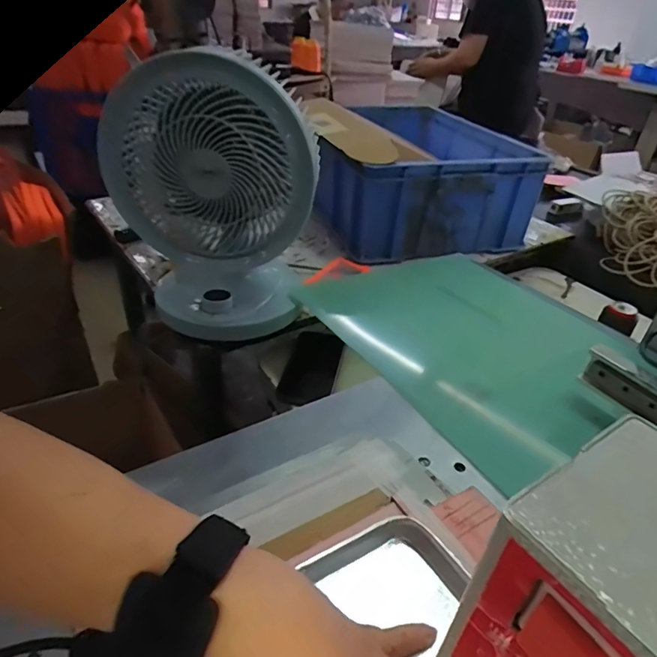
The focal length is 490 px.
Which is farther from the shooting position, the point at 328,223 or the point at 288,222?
the point at 328,223

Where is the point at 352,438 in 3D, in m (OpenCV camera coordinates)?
(0.021, 0.094, 0.421)

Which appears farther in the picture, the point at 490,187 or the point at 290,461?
the point at 490,187

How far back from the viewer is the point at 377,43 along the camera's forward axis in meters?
1.477

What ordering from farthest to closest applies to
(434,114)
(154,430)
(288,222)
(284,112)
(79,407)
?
(434,114) > (154,430) > (79,407) > (288,222) > (284,112)

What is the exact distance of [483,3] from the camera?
1740mm

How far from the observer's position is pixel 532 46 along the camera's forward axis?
1762 mm

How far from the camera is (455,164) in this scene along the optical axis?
0.748 meters

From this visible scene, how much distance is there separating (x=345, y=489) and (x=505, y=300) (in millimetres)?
380

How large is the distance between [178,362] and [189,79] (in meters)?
0.649

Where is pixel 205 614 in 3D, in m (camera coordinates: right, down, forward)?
(-0.048, 0.112, 0.192)

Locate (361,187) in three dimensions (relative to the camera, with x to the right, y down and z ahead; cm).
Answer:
(4.9, -21.3, 74.3)

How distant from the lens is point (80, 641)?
219 millimetres

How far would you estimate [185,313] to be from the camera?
60.1 cm

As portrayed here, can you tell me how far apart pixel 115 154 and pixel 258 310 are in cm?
23.3

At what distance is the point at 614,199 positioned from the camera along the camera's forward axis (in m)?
0.935

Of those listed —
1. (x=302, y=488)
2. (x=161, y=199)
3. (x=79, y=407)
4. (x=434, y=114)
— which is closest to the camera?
(x=302, y=488)

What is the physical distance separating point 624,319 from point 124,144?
0.652 m

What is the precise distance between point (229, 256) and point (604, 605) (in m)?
0.551

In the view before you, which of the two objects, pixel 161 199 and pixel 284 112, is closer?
pixel 284 112

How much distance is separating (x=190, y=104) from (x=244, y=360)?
1.775ft

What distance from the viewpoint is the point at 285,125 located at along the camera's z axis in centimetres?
48.0

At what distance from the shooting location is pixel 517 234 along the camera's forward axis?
86.2 cm
